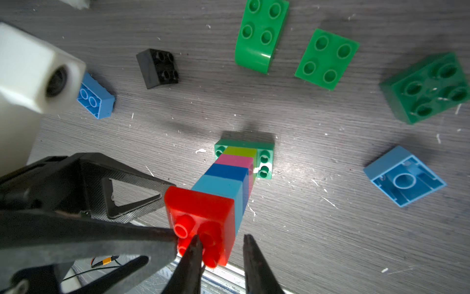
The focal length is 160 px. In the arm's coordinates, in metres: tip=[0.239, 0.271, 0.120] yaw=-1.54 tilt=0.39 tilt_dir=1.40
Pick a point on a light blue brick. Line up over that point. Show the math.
Light blue brick: pixel (404, 175)
Where the gripper would land: (227, 242)
Error right in the image: about 0.115 m
Error up in the image: about 0.014 m
Image right, in the arm's axes = (cos(yaw), sin(yaw)) = (cos(-1.54), sin(-1.54)) = (0.031, -1.000)
Image up, in the arm's axes = (-sin(yaw), cos(yaw)) = (1.000, 0.031)
Move = error right * image right + error up * image up = 0.115 * (0.031, -1.000) + 0.014 * (1.000, 0.031) = (0.018, -0.115) m
Target = tip + move = (0.239, 0.271) + (0.018, -0.115) = (0.257, 0.156) m
Distance to move = sqrt(0.018^2 + (-0.115)^2) = 0.116 m
Lined up to begin with (within 0.02 m)? 0.116 >= 0.02, so no
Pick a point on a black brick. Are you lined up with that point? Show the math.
Black brick: pixel (158, 67)
Where the gripper would land: (227, 242)
Error right in the image: about -0.106 m
Error up in the image: about 0.090 m
Image right, in the arm's axes = (cos(yaw), sin(yaw)) = (cos(-1.54), sin(-1.54)) = (0.031, -1.000)
Image up, in the arm's axes = (-sin(yaw), cos(yaw)) = (1.000, 0.031)
Move = error right * image right + error up * image up = -0.106 * (0.031, -1.000) + 0.090 * (1.000, 0.031) = (0.087, 0.109) m
Target = tip + move = (0.239, 0.271) + (0.087, 0.109) = (0.326, 0.380) m
Distance to move = sqrt(0.087^2 + 0.109^2) = 0.139 m
Lined up (within 0.02 m)? 0.139 >= 0.02, so no
